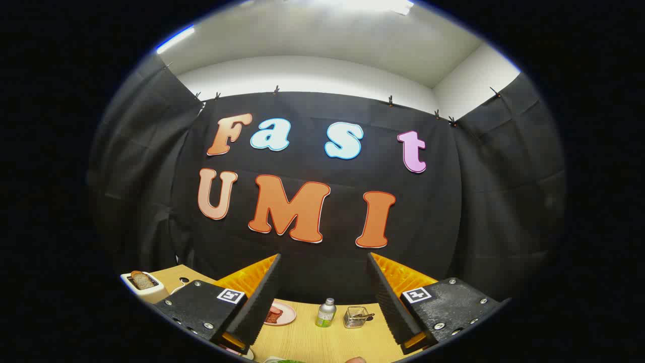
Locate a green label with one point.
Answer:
[326, 312]

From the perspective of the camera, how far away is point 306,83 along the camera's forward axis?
1.058 m

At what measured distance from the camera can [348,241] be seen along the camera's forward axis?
73.4 centimetres

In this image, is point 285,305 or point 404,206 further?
point 404,206

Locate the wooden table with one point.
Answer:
(322,340)

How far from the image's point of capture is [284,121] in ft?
2.925

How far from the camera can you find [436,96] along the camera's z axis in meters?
1.151

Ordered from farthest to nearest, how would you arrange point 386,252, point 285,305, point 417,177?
point 417,177
point 386,252
point 285,305

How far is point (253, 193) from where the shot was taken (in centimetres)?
79.1

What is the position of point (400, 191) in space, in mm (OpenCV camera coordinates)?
(382, 22, 803)

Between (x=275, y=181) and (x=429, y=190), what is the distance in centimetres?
84.1

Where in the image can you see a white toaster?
(152,294)

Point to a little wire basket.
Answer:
[357, 317]

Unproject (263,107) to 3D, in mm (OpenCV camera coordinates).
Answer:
(-429, -625, 929)

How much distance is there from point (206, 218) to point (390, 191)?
105.6 centimetres

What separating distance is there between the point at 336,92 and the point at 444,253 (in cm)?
145.1

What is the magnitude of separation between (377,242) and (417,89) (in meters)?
1.594

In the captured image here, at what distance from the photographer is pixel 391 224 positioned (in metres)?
0.763

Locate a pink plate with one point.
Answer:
(286, 313)

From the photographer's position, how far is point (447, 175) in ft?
2.741

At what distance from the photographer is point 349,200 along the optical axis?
0.782 meters

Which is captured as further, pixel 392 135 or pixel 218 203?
pixel 392 135
